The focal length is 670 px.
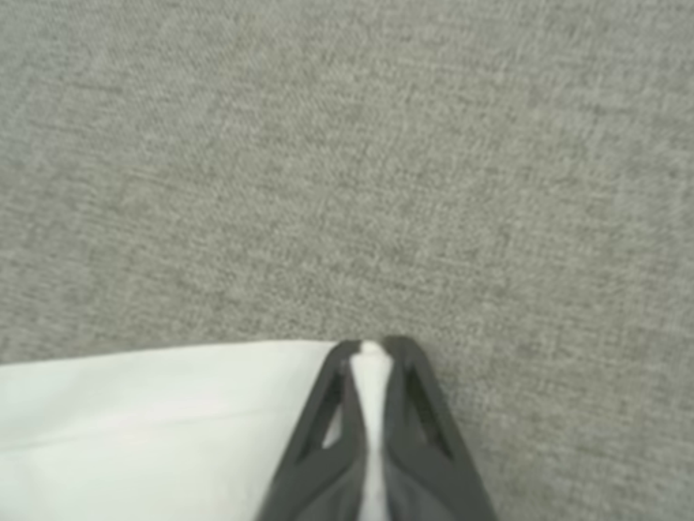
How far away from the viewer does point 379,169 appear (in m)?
0.114

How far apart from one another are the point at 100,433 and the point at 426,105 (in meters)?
0.075

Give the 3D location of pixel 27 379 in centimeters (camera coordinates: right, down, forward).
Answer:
(-4.8, 1.8, 10.0)

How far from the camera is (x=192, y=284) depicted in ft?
0.366

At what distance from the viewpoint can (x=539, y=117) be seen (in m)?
0.113

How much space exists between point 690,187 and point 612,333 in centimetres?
2.7

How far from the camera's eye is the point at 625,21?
0.118 m

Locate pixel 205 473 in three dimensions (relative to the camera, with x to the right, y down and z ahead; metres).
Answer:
(-0.020, 0.030, 0.093)

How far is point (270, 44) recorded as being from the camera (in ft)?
0.421

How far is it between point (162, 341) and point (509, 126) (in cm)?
6.7

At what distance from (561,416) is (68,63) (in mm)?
114

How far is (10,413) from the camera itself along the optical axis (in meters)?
0.098

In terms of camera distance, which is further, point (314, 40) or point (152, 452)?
point (314, 40)

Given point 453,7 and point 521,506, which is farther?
point 453,7

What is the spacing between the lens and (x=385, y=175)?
0.113 meters

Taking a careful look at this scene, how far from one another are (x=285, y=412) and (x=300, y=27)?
0.074m

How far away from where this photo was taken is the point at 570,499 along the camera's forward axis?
0.089m

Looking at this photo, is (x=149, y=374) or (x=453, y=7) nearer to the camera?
(x=149, y=374)

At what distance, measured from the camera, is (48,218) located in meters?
0.122

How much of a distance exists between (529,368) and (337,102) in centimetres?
5.7

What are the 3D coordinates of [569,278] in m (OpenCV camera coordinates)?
(0.034, 0.003, 0.101)
